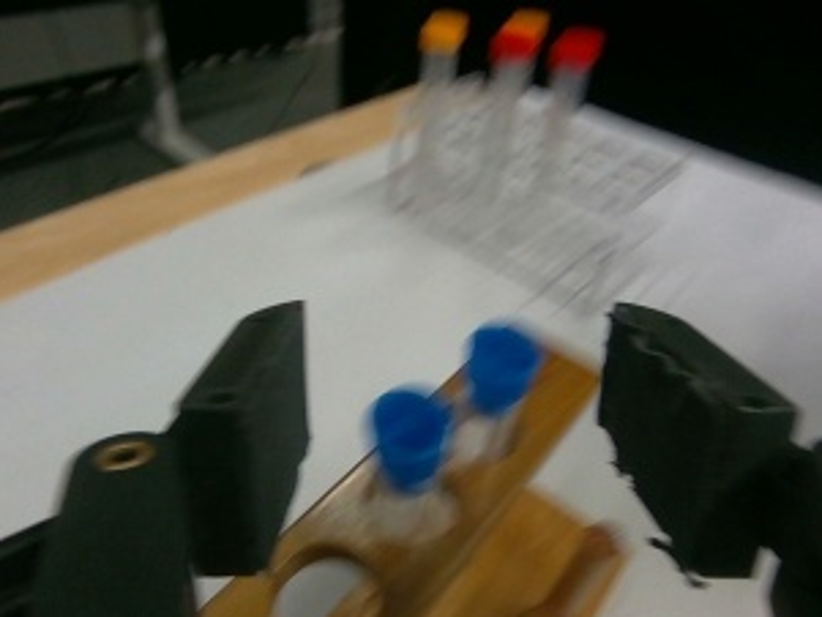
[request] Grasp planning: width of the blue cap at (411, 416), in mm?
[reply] about 13 mm
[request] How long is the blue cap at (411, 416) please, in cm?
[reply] about 2.0 cm
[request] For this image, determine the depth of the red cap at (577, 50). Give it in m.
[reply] about 0.303 m
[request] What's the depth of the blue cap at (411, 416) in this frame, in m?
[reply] about 0.115 m
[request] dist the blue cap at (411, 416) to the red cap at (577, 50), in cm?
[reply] about 26.2 cm
